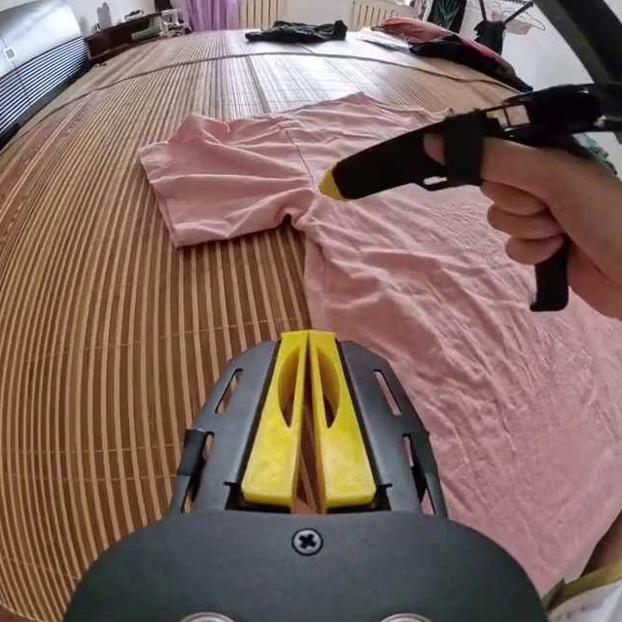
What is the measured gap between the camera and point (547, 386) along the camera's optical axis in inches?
9.10

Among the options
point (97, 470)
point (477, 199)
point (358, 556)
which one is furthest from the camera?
point (477, 199)

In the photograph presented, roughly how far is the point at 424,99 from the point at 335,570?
0.849 meters

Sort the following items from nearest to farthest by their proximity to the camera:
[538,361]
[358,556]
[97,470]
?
[358,556] → [97,470] → [538,361]

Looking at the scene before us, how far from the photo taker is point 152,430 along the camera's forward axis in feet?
0.616

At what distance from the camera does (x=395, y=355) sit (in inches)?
9.48

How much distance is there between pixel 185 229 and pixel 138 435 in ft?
0.687

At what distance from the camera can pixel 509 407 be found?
0.218 metres

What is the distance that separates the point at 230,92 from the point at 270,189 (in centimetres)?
40.9

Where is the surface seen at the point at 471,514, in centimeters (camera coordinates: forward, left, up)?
(17.0, -14.1, -17.1)

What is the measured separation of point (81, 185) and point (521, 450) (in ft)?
2.224

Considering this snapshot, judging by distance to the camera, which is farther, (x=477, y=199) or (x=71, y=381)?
(x=477, y=199)

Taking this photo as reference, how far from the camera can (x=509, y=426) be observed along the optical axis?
0.688 ft

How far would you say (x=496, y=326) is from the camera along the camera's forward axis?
25.9cm

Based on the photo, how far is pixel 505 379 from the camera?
232mm

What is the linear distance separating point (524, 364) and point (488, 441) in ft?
0.328

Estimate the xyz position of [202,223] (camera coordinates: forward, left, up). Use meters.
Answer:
(0.283, 0.119, 0.099)

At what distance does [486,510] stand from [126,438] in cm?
31.9

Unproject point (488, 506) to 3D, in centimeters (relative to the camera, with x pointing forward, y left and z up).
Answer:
(17.3, -16.0, -16.9)

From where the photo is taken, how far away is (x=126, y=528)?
143 mm

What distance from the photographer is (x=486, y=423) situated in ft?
0.693

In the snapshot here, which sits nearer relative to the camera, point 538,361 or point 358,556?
point 358,556
